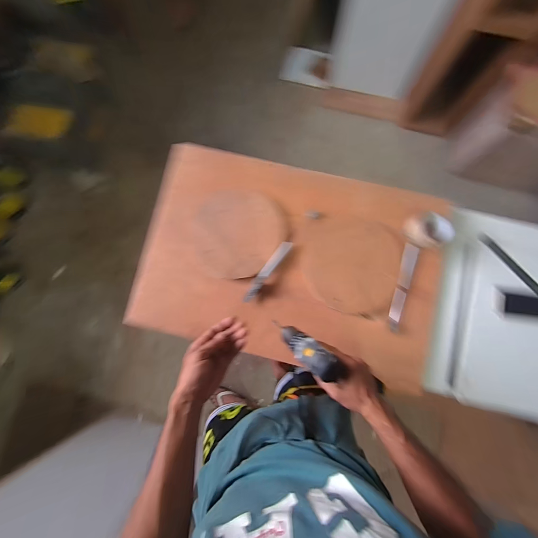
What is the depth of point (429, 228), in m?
0.69
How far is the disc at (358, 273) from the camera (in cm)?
71.8
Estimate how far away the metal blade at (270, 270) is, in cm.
71.7
